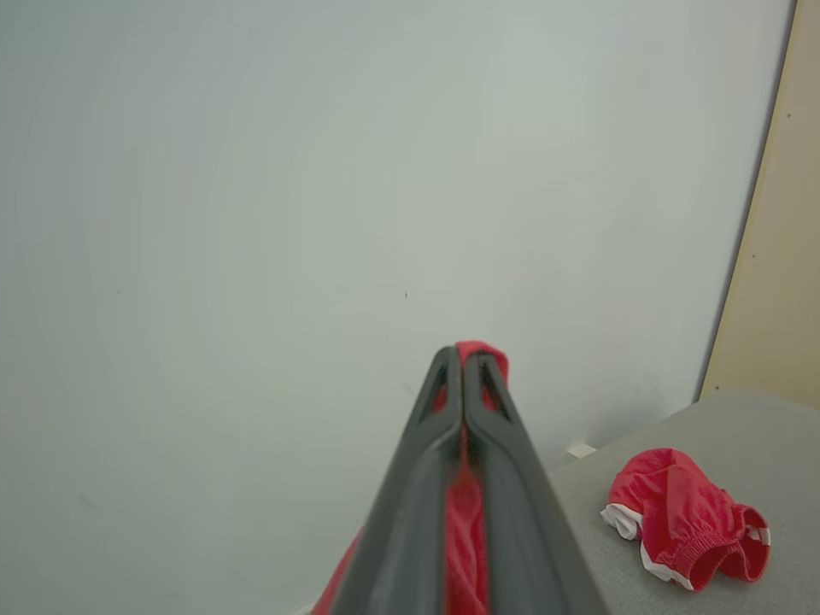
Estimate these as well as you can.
Give your best guess for how wide the red garment seen at [704, 532] is.
[a] 7.5 inches
[b] 11.7 inches
[c] 18.1 inches
[d] 4.9 inches
d

Work out how far the red garment seen at [704, 532] is from the camera's viewpoint.
[a] 3.8 inches
[b] 17.1 inches
[c] 1.8 inches
[d] 8.1 inches
b

